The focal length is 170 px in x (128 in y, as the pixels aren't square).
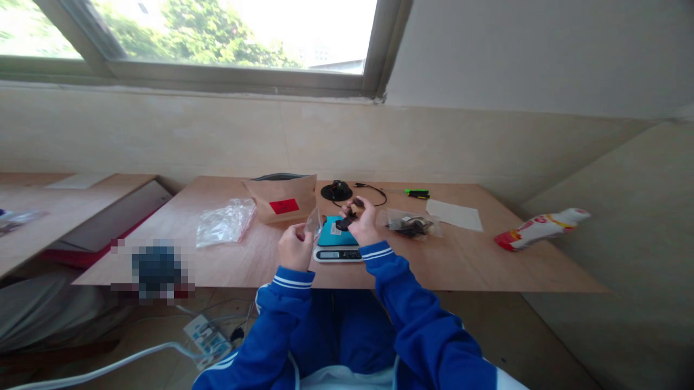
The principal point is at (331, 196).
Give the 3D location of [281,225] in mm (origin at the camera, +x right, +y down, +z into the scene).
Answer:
(-156, 121, 539)

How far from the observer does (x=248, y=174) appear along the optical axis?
705mm

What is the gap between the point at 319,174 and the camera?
716 mm

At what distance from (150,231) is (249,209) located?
0.27 metres

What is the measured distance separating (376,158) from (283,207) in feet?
1.43

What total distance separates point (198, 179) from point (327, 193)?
1.760 feet

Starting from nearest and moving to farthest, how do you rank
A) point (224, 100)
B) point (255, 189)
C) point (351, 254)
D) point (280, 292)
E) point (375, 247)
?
1. point (280, 292)
2. point (375, 247)
3. point (255, 189)
4. point (351, 254)
5. point (224, 100)

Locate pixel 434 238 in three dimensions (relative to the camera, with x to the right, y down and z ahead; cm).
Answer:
(29.1, 15.8, 48.8)

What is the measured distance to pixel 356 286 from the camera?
1.355 ft

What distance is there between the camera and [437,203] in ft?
2.11

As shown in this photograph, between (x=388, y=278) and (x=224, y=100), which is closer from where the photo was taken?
(x=388, y=278)

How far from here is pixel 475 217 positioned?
1.971ft

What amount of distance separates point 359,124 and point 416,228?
463 mm

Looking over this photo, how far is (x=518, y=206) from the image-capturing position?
87.6 cm

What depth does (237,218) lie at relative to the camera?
1.737 feet

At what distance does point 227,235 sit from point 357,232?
370 millimetres

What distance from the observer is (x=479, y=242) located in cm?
51.6

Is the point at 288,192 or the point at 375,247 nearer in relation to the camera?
the point at 375,247

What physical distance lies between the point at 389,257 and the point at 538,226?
0.40m

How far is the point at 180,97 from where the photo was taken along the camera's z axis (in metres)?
0.50

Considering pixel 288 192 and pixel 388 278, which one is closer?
pixel 388 278

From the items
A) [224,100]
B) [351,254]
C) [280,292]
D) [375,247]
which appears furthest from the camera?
[224,100]

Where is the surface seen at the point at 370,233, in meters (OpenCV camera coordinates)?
(0.077, 0.098, 0.339)
